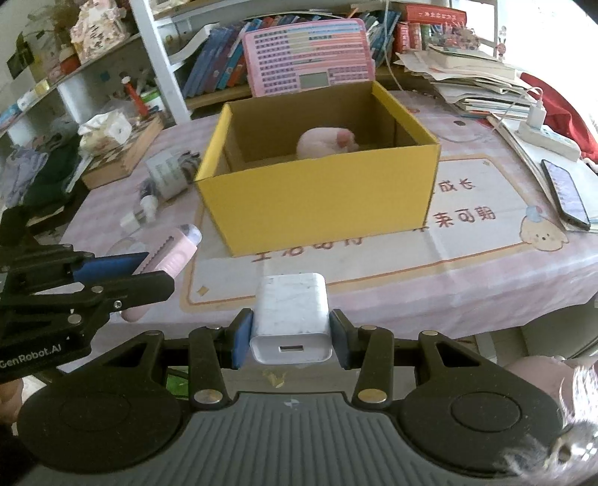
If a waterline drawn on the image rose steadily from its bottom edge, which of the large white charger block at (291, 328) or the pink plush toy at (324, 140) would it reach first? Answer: The large white charger block
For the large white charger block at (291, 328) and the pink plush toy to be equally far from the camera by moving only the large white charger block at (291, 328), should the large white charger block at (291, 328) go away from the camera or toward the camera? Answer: Away from the camera
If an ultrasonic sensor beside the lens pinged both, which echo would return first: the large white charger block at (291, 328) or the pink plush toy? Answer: The large white charger block
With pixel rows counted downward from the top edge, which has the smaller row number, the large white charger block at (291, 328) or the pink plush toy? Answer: The pink plush toy
